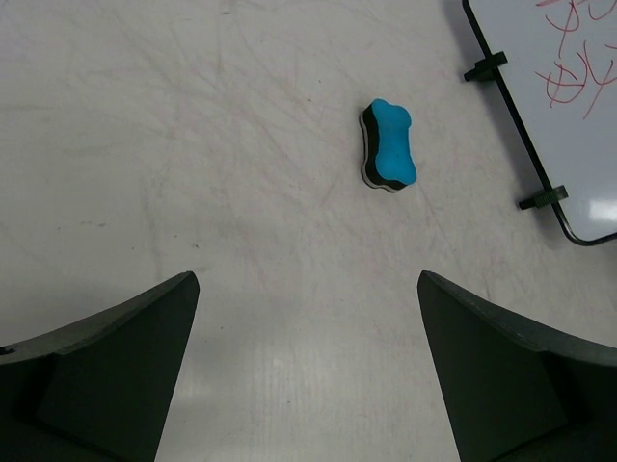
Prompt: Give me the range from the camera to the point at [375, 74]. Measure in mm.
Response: 335 millimeters.

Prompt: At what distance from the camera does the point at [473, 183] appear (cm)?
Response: 35.7 centimeters.

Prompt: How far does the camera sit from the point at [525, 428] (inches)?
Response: 3.0 inches.

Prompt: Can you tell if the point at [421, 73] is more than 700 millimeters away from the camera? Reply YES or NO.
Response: NO.

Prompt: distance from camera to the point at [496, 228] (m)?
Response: 0.353 meters.

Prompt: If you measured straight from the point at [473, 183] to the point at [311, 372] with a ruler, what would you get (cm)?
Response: 23.9 centimeters.

